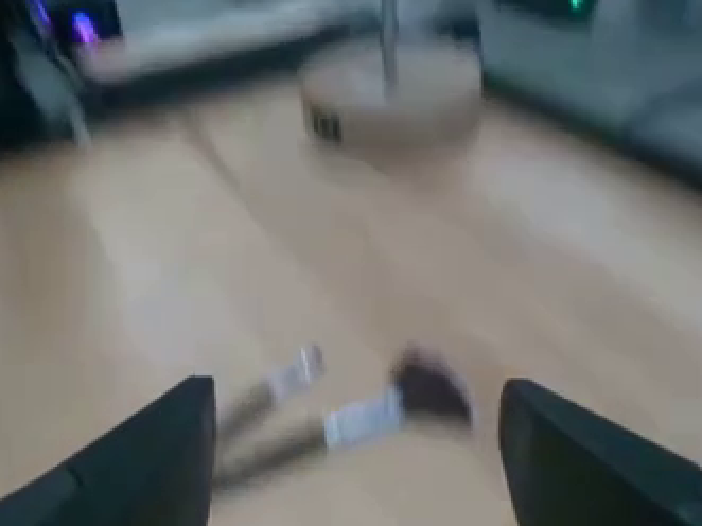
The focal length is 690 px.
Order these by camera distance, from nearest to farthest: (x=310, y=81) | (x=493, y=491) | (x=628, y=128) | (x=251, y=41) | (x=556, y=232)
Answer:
(x=493, y=491), (x=556, y=232), (x=628, y=128), (x=310, y=81), (x=251, y=41)

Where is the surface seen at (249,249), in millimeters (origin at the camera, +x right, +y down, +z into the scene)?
(-63, -8, 424)

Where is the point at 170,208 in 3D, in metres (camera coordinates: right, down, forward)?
(-0.124, -0.037, 0.467)

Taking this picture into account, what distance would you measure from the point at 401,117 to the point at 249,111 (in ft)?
0.510

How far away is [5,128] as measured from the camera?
0.545 meters

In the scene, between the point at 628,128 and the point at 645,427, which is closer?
the point at 645,427

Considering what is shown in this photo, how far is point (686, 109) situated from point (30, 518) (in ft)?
9.420

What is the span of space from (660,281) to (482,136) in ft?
0.641

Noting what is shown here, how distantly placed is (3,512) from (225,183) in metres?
0.446

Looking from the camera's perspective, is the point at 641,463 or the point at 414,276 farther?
the point at 414,276

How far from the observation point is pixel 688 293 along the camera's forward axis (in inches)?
14.78

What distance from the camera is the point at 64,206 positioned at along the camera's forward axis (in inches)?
18.69

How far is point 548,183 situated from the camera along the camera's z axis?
47.5cm

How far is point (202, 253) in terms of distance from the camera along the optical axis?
422 millimetres

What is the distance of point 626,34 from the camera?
3.165 m

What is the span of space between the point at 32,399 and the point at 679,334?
1.046ft

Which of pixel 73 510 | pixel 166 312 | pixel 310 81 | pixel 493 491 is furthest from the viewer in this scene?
pixel 310 81

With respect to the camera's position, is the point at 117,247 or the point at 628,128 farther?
the point at 628,128

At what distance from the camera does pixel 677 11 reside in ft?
10.384

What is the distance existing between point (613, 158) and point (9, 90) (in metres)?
0.460

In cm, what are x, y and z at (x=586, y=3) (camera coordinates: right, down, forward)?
(100.8, -111.8, 315.4)

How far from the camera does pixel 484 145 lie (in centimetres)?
52.6

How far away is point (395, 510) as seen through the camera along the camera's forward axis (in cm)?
26.9
